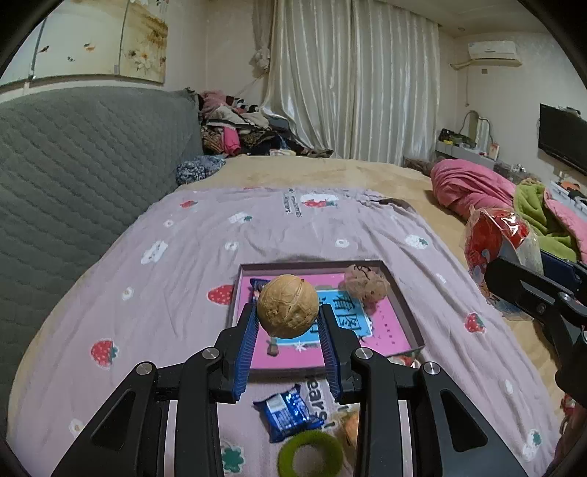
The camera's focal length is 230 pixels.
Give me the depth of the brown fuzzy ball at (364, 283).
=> It's 0.388 m away.
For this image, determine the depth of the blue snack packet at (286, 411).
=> Maybe 0.228 m.
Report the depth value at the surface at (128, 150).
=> Looks like 0.670 m.
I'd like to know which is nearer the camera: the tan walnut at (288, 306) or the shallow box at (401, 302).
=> the tan walnut
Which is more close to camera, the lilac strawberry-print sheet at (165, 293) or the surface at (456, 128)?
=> The lilac strawberry-print sheet at (165, 293) sits closer.
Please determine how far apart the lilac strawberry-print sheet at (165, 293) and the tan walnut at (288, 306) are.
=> Around 0.387 m, point to point.
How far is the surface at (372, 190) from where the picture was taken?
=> 0.943 m from the camera.
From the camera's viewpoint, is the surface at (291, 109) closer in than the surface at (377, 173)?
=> No.
